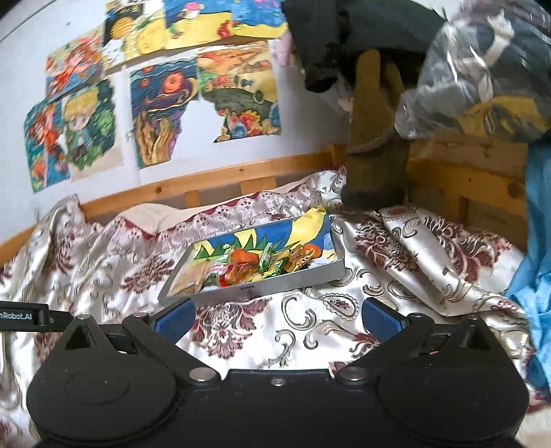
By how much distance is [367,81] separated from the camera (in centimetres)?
42.5

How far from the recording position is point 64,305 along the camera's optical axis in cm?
44.6

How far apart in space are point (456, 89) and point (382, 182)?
0.27 meters

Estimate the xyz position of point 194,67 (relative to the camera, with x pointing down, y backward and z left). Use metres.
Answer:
(-0.600, -0.729, 0.297)

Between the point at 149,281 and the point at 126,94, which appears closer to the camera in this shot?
the point at 149,281

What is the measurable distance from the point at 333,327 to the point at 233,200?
53.4 centimetres

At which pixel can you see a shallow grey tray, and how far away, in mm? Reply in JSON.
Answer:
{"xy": [275, 284], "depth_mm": 428}

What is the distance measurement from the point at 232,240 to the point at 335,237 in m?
0.28

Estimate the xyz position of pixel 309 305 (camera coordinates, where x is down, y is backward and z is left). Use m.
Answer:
(0.104, -0.393, -0.047)

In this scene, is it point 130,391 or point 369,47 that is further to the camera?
point 369,47

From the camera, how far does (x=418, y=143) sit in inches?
19.74

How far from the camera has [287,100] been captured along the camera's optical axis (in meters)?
0.83

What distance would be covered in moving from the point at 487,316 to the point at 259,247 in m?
0.51

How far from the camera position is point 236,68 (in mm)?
758

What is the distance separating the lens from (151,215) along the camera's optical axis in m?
0.77

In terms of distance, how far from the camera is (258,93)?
80.4 cm

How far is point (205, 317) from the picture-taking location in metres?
0.41

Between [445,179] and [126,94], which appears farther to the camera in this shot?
[126,94]
